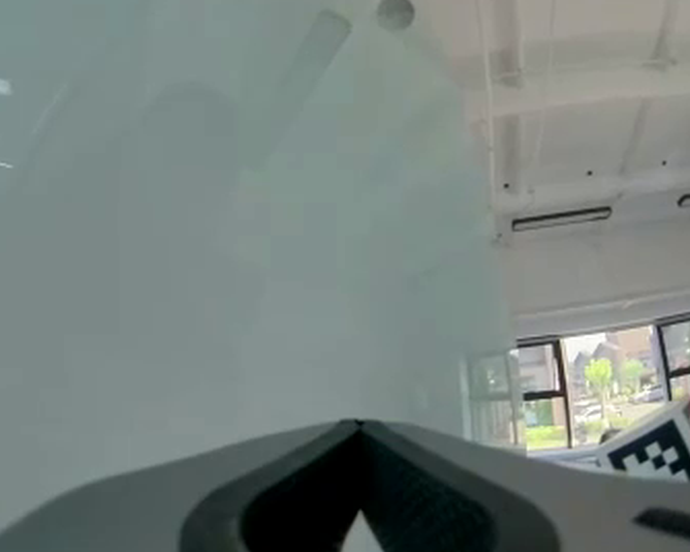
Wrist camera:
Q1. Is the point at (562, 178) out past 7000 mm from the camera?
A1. No.

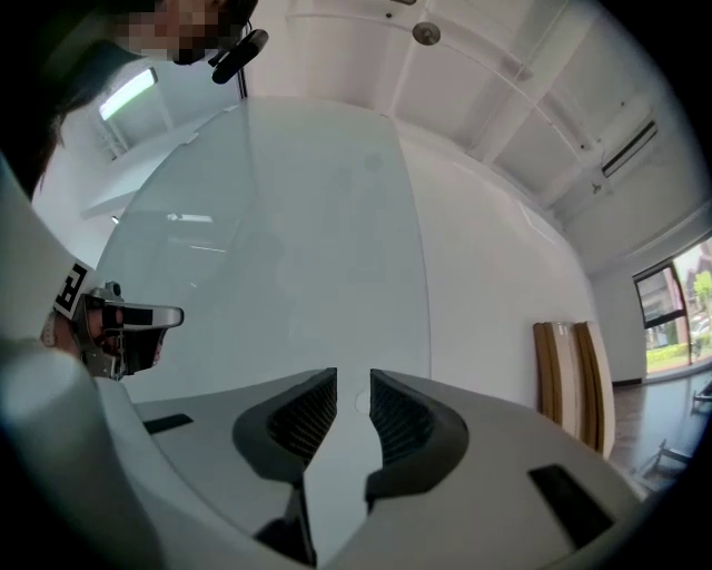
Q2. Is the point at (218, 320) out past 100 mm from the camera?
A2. Yes.

